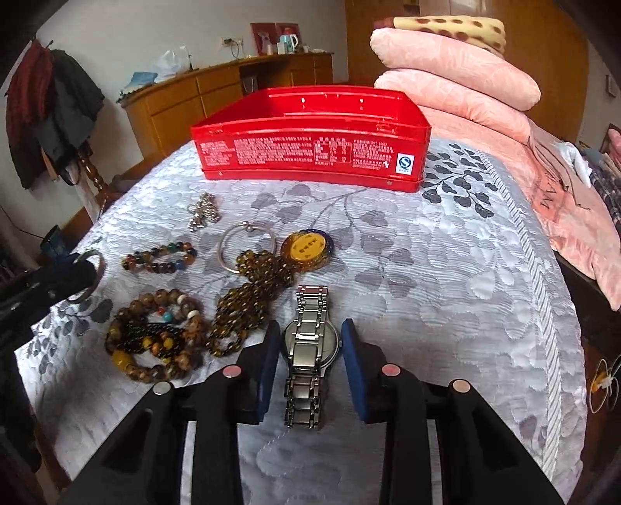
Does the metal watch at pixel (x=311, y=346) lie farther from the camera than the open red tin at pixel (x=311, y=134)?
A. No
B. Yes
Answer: A
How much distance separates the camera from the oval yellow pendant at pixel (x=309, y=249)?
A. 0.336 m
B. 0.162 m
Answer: B
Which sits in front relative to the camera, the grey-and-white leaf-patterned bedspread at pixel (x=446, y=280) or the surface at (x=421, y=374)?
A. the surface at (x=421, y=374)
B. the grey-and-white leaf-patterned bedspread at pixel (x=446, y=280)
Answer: A
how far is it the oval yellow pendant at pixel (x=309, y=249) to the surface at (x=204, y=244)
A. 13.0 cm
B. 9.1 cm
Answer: B
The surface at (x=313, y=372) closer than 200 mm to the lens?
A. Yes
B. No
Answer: A
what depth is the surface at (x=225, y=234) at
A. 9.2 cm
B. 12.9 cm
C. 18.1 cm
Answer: C
